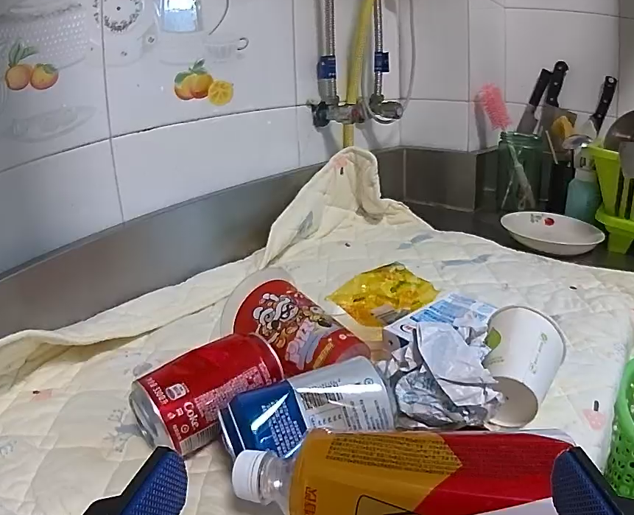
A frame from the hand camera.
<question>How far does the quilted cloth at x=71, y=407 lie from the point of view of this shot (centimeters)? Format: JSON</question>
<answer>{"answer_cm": 36.7}</answer>
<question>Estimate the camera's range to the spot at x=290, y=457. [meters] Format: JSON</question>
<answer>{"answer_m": 0.238}</answer>
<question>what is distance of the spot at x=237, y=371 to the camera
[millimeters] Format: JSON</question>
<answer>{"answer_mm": 319}</answer>
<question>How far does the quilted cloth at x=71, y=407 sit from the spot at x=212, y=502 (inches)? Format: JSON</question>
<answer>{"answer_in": 7.6}</answer>
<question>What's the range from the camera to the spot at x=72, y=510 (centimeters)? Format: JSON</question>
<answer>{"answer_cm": 25.3}</answer>
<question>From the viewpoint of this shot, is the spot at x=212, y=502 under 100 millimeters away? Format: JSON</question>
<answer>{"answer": false}</answer>
